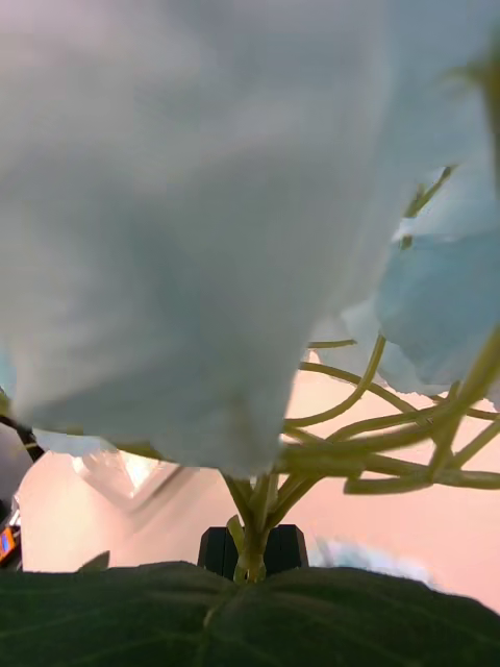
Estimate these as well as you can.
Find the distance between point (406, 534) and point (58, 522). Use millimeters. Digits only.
612

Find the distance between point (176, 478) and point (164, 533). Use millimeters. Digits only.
85

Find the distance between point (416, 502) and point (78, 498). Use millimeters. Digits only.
599

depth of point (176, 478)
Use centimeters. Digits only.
64.4

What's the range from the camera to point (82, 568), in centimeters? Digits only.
61.6

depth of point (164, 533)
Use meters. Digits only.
0.579

